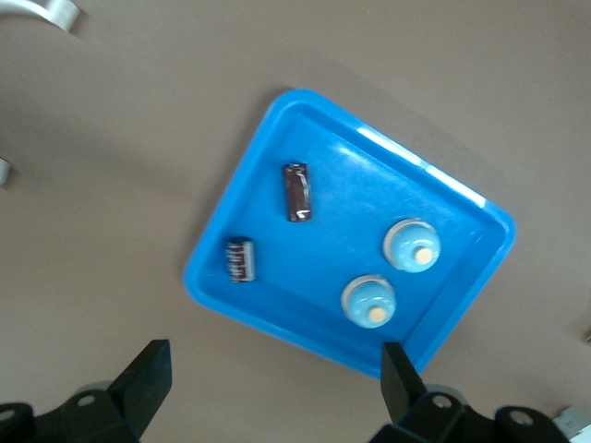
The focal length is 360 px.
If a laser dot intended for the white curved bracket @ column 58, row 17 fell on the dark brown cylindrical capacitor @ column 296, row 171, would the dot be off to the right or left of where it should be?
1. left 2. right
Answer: 2
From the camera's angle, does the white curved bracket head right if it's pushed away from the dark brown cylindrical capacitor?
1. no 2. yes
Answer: 1
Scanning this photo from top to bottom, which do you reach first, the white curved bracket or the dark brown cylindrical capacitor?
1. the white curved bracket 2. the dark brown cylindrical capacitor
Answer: 1
